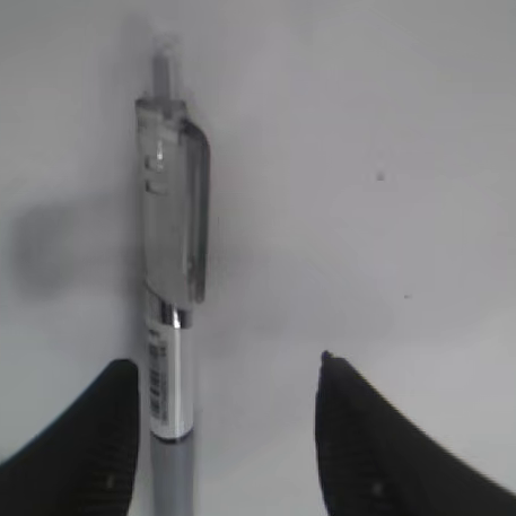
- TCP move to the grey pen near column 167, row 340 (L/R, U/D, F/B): left by 1.5 centimetres, up by 0.5 centimetres, forward by 1.6 centimetres
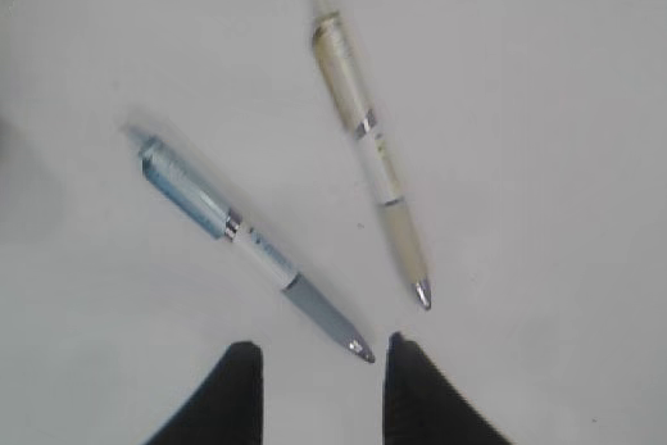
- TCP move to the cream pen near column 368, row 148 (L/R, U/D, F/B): right by 2.0 centimetres, up by 0.5 centimetres, forward by 16.3 centimetres
